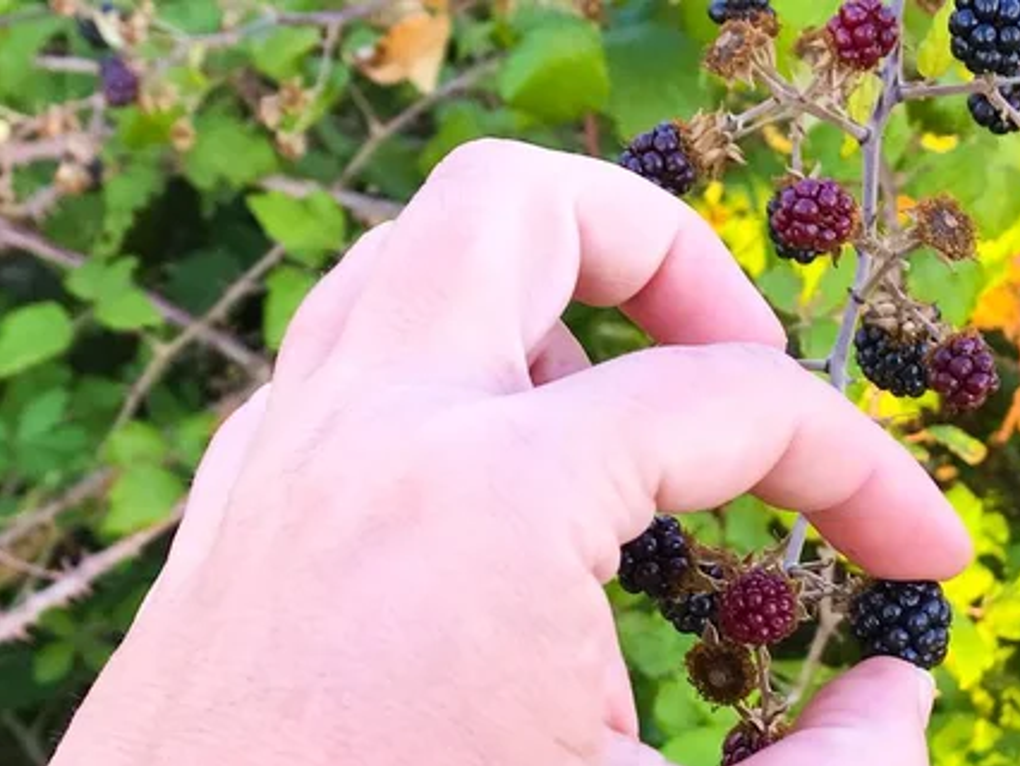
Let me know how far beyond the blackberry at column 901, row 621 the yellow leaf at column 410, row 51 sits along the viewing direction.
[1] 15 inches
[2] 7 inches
[2] 7 inches
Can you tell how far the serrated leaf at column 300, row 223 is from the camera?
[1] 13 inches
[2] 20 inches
[2] 20 inches
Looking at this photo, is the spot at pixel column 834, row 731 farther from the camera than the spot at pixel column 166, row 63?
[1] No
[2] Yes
[1] No
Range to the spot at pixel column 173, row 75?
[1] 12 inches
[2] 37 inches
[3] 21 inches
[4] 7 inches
[3] 21 inches
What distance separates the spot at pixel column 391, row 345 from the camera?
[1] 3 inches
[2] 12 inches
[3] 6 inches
[2] 12 inches
